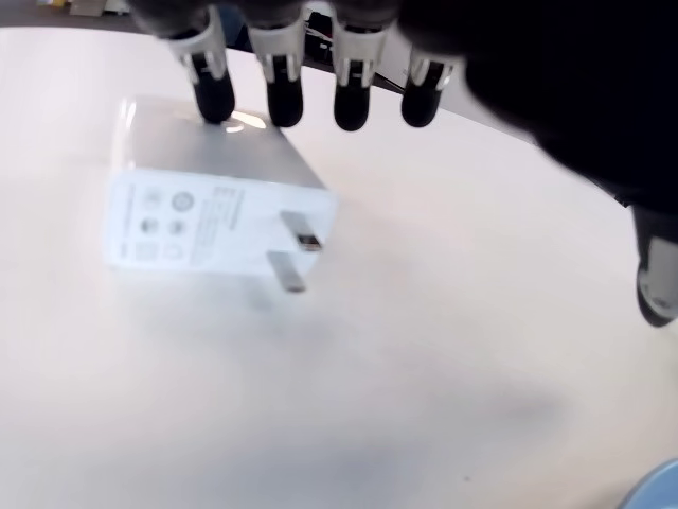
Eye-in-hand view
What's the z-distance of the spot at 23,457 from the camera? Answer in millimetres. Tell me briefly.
Seen from the camera, the spot at 23,457 lies at a depth of 69 mm.
